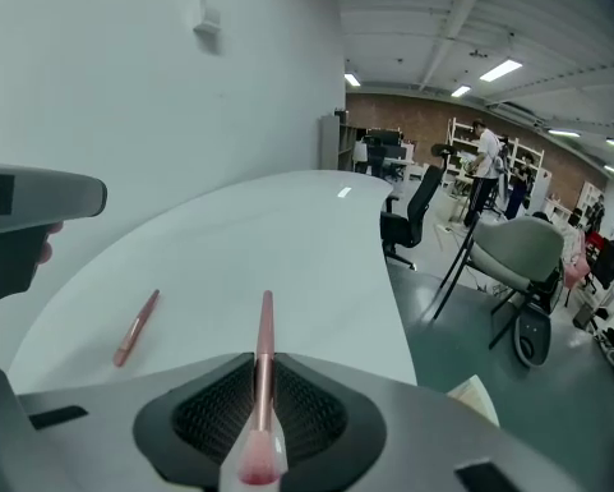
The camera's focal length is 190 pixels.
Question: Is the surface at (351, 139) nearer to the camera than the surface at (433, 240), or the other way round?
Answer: the surface at (351, 139)

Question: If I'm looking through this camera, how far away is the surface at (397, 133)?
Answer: 11.2 ft

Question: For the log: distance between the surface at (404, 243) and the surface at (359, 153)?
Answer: 3.4 ft

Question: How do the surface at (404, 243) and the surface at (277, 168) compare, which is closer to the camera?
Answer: the surface at (277, 168)

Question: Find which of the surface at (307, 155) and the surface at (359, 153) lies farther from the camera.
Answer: the surface at (359, 153)

